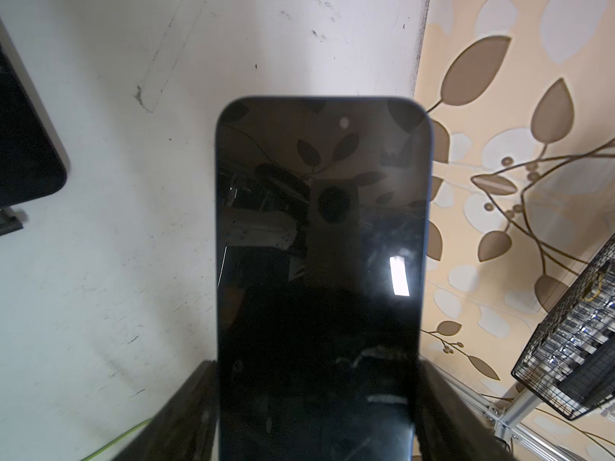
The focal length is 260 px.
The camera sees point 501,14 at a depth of 0.38 m.
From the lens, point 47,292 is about 0.17 m away.
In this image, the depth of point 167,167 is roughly 0.19 m.
